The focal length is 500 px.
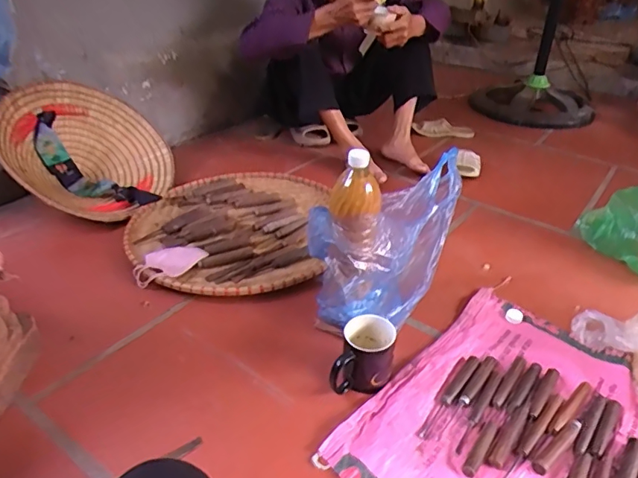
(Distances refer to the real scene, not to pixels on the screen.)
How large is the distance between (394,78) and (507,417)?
110.3cm

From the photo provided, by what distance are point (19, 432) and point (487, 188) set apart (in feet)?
3.976

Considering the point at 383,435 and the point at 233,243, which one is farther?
the point at 233,243

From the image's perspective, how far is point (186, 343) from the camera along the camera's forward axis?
86.0 centimetres

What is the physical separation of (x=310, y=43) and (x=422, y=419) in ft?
3.091

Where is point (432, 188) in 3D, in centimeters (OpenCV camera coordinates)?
(19.4, -8.6, 83.9)

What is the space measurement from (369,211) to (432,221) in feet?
0.606

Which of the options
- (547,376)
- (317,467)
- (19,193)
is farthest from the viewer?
(19,193)

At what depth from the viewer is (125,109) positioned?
1.318 metres

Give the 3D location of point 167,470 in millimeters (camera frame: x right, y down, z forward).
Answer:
(-153, 234, 517)

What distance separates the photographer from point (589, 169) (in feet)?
4.791

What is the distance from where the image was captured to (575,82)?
2.063 meters

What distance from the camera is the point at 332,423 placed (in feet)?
2.393

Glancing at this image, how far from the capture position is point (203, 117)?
1579mm

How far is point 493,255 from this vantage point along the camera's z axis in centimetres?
108.6

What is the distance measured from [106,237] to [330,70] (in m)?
0.753

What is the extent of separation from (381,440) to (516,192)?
95.0 centimetres

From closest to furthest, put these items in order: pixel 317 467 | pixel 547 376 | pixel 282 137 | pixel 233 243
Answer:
pixel 317 467
pixel 547 376
pixel 233 243
pixel 282 137

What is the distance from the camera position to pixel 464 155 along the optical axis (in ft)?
4.636

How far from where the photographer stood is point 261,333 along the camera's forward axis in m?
0.880

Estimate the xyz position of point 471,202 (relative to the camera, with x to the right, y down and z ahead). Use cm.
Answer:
(40.7, -9.6, 130.7)

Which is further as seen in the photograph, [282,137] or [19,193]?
[282,137]

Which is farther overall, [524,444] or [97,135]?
[97,135]
